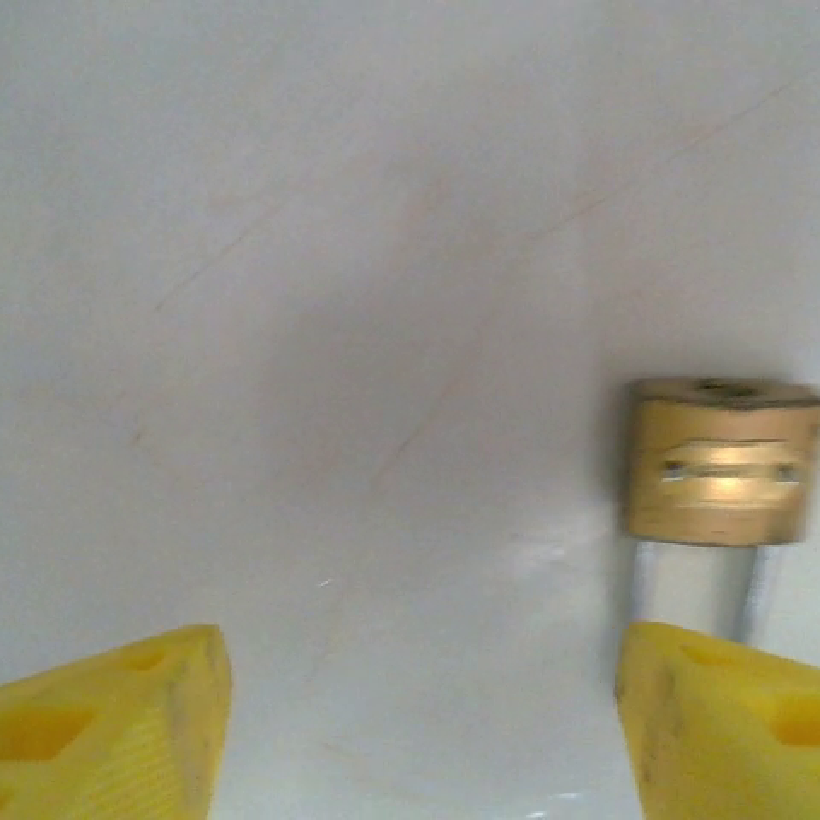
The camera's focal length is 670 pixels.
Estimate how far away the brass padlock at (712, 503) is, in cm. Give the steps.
Actual size ≈ 2.9 cm
Edges: (627, 490), (805, 517)
Size in the image = √((805 − 627)² + (517 − 490)²) = 180 px
Depth = focal length × actual size ÷ size in the image = 670 × 2.9 ÷ 180 = 10.8 cm
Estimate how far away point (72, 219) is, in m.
0.113
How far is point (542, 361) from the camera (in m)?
0.115
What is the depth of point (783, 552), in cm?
12.5
